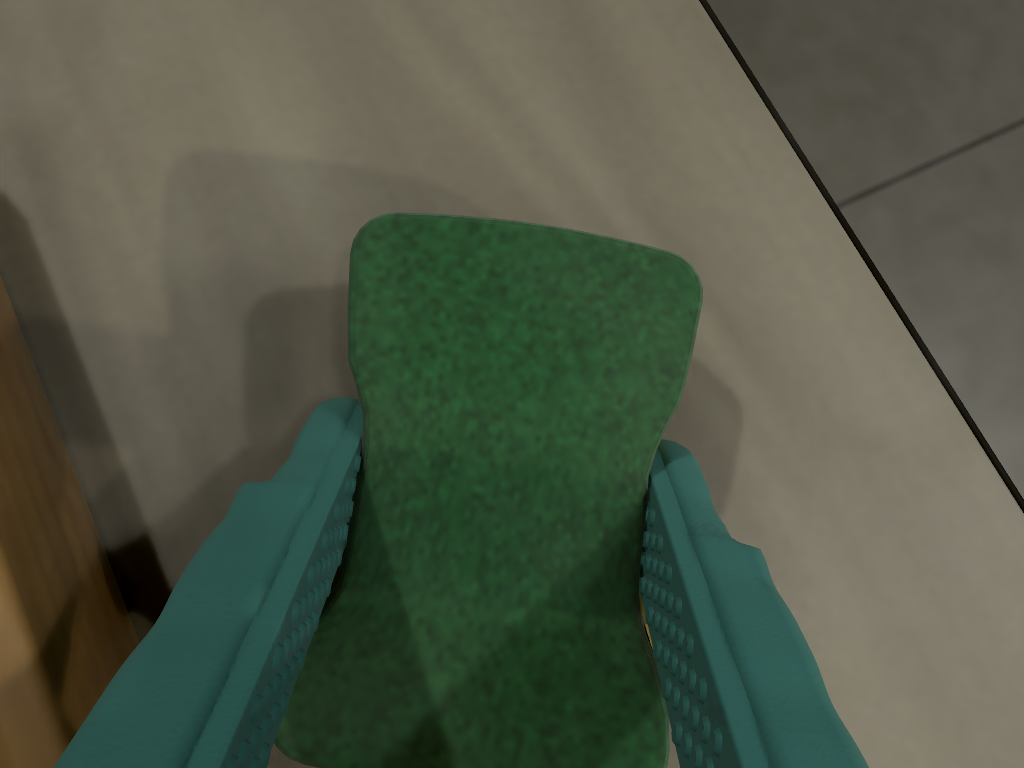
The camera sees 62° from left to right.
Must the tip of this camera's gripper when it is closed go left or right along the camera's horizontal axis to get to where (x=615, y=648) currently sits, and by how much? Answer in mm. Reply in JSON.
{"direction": "right", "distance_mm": 19}

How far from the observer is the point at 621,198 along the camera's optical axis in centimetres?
19.6

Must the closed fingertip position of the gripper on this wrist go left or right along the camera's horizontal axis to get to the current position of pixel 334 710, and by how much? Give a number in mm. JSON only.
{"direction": "left", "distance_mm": 26}

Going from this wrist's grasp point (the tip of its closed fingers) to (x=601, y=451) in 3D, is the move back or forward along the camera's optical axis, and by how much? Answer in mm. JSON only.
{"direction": "back", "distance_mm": 21}

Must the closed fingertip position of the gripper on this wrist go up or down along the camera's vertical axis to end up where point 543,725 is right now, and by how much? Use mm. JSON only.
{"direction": "down", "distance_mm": 39}

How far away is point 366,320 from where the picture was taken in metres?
0.151

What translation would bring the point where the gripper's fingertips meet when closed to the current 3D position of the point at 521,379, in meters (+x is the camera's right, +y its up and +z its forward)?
(0.004, 0.015, -0.019)

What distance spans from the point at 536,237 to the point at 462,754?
88 millimetres

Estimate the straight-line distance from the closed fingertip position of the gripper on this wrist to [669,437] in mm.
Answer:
38

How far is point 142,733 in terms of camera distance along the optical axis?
0.261 feet

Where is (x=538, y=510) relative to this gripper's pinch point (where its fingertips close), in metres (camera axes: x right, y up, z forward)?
(0.006, -0.007, -0.024)

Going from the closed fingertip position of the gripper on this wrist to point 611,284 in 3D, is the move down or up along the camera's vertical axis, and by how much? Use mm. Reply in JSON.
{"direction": "up", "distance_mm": 33}

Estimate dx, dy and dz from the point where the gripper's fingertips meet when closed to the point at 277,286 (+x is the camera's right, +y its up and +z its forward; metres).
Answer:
(-0.049, 0.036, 0.017)

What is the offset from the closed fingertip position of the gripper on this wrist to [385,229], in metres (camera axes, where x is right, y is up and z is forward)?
(-0.021, 0.042, -0.013)

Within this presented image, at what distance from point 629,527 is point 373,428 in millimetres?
46

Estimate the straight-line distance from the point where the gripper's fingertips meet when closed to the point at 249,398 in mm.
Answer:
55

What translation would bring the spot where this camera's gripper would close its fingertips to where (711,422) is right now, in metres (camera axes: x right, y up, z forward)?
(0.045, 0.006, 0.016)

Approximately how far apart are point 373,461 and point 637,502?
45 millimetres

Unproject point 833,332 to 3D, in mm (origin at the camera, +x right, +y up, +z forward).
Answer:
(72, 11, 191)

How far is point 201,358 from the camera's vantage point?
17.9 cm
